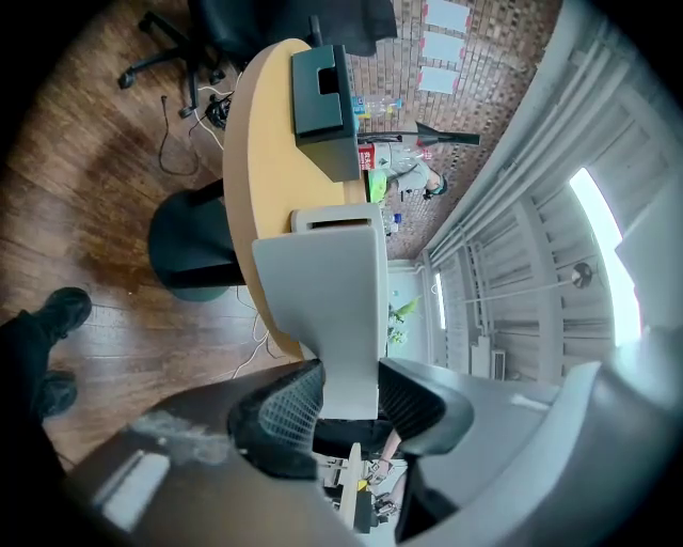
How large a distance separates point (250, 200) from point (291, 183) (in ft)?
0.235

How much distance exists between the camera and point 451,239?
2.609 meters

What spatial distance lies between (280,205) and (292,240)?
0.054m

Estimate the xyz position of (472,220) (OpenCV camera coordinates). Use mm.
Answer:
(1859, -795, 1941)

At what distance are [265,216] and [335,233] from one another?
5.7 centimetres

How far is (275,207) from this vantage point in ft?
0.396

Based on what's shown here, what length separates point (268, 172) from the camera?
106mm

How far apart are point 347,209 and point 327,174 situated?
0.215 m

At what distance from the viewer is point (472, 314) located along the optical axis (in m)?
2.318

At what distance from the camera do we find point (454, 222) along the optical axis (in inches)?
97.87

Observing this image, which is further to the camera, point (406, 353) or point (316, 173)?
point (406, 353)

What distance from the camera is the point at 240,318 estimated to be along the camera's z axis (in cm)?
89.9

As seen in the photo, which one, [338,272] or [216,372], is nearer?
[338,272]

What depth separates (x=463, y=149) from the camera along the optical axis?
4.009 ft

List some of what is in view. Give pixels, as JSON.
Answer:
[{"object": "drawer", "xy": [332, 299]}]

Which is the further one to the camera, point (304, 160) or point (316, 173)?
point (316, 173)

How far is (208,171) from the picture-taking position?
2.155ft

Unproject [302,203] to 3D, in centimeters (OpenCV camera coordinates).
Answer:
(-5.0, -8.3, 17.5)
